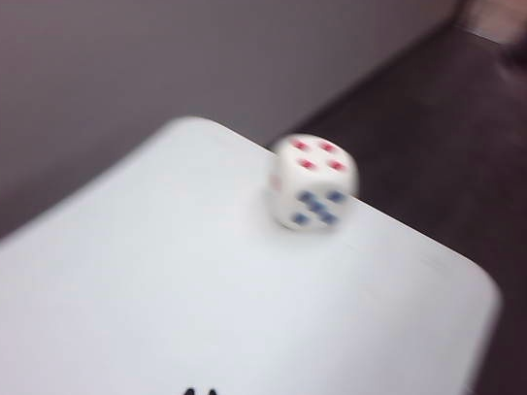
how wide the dice is? Answer in a sentence.

Measured across, the dice comes to 9.9 cm.

